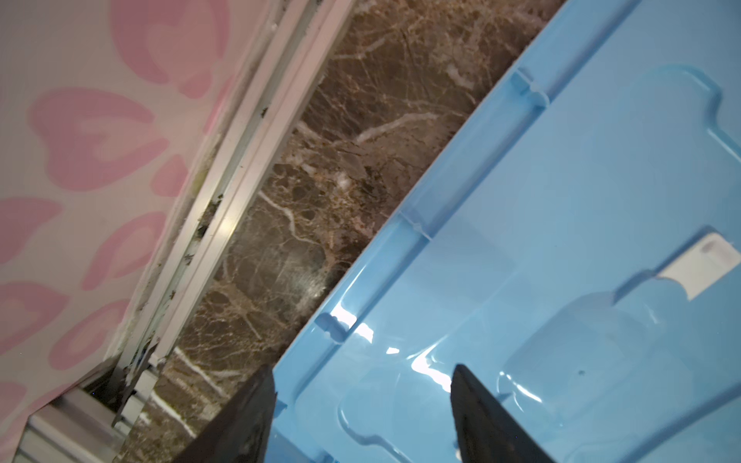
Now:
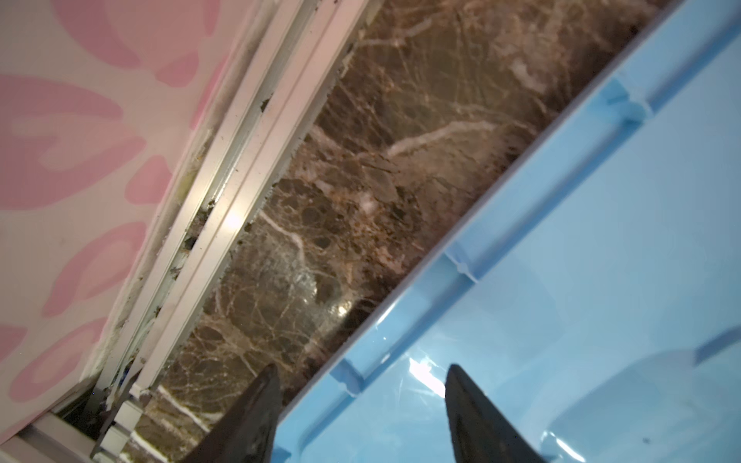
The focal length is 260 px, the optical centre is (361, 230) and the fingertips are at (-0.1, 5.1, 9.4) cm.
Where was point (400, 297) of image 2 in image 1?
[371, 258]
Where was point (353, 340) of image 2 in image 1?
[335, 298]
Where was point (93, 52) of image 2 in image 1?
[136, 71]
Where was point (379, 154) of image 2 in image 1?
[351, 141]
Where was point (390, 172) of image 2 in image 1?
[360, 155]
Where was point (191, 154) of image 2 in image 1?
[203, 155]
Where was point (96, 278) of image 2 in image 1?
[124, 259]
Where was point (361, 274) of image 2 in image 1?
[341, 240]
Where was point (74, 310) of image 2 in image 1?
[106, 287]
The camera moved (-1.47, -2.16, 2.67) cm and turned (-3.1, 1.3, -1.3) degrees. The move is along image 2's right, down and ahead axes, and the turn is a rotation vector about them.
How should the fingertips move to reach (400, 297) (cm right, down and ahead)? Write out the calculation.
Same point in image 1: (371, 258)
Lens distortion: small
Corrected for the turn = (371, 258) rotated by (3.1, -1.3, 1.3) degrees = (365, 244)
Disparity in y = 244 - 297 = -53 px
Pixels from centre = 244 - 230 = 14 px
Depth = (focal length * move down - pixels from centre * move ahead) / disparity = (260 * (-2.16) - 14 * 2.67) / (-53) = (-561.6 - 37.38) / (-53) = -598.98 / (-53) = 11.3 cm
Right of the camera ~ 1.7 cm
Down from the camera ~ 2.7 cm
Offset = (right, down, depth) - fingertips = (1.7, 2.7, 11.3) - (-0.1, 5.1, 9.4) = (1.8, -2.4, 1.9) cm
Between the fingers? no
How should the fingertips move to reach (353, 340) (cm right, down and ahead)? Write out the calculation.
Same point in image 1: (335, 298)
Lens distortion: small
Corrected for the turn = (335, 298) rotated by (3.1, -1.3, 1.3) degrees = (328, 283)
Disparity in y = 283 - 340 = -57 px
Pixels from centre = 283 - 230 = 53 px
Depth = (focal length * move down - pixels from centre * move ahead) / disparity = (260 * (-2.16) - 53 * 2.67) / (-57) = (-561.6 - 141.51) / (-57) = -703.11 / (-57) = 12.3 cm
Right of the camera ~ -0.4 cm
Down from the camera ~ 4.9 cm
Offset = (right, down, depth) - fingertips = (-0.4, 4.9, 12.3) - (-0.1, 5.1, 9.4) = (-0.3, -0.2, 2.9) cm
Between the fingers? no
